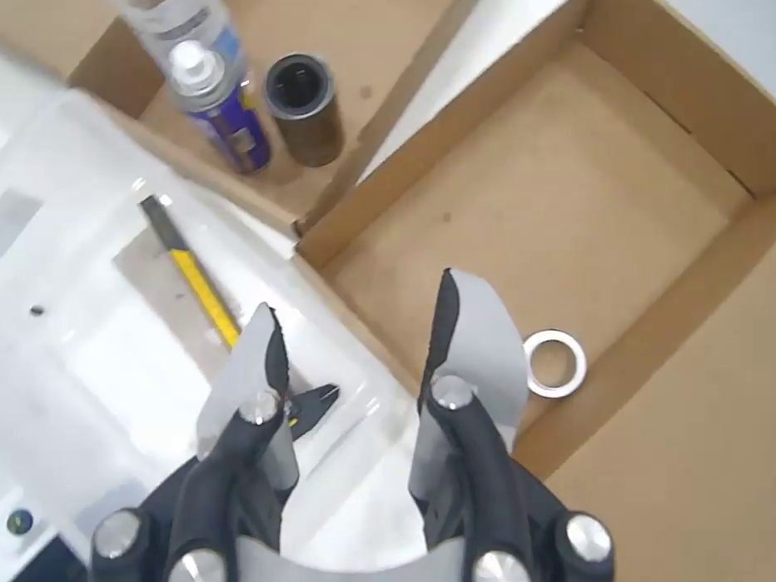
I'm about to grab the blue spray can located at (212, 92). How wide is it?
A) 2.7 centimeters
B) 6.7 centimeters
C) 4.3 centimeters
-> C)
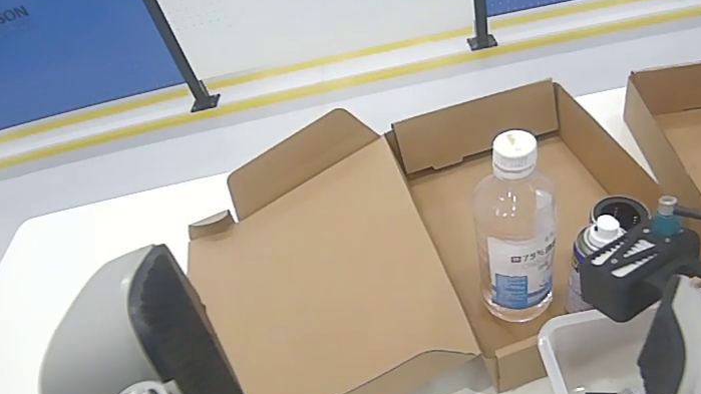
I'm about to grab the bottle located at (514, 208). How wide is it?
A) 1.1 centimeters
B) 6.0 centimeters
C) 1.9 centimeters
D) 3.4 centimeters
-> B)
